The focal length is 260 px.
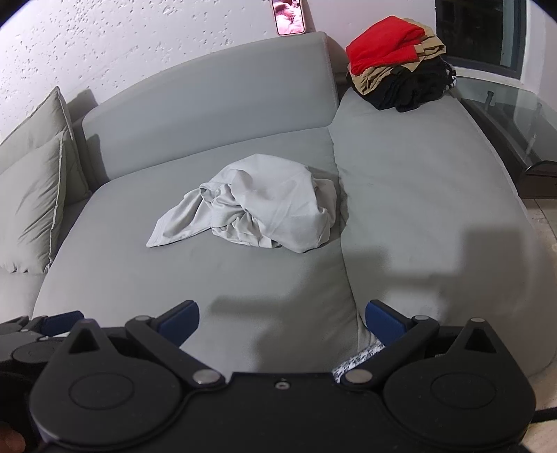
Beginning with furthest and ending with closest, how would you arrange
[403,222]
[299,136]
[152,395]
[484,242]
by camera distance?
[299,136] > [403,222] > [484,242] > [152,395]

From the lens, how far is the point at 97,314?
37.9cm

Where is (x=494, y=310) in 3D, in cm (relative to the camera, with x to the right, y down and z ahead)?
(22.2, 7.2, 20.6)

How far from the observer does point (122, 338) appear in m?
0.07

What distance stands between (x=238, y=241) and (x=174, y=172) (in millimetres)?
337

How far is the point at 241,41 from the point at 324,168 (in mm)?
463

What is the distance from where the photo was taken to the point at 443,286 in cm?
24.9

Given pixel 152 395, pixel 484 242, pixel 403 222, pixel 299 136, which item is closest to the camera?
pixel 152 395

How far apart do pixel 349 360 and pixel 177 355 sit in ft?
0.83

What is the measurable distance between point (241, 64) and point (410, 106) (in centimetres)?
40.6

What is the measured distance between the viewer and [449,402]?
0.134 feet

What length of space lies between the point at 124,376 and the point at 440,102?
592 millimetres

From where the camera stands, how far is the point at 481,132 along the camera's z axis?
1.177 feet

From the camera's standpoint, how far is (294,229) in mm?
354

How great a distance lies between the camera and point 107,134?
0.65 meters

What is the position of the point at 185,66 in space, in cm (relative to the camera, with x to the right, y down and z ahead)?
(-26.8, -46.7, 53.6)

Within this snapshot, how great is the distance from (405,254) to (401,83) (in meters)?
0.34

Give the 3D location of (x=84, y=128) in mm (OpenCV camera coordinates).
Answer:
(-705, -401, 639)

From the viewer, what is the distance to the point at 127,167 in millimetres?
699

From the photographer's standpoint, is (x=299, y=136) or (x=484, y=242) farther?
(x=299, y=136)

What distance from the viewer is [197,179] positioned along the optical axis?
55.7 centimetres

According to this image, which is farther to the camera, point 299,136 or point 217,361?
point 299,136

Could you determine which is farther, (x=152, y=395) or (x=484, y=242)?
(x=484, y=242)
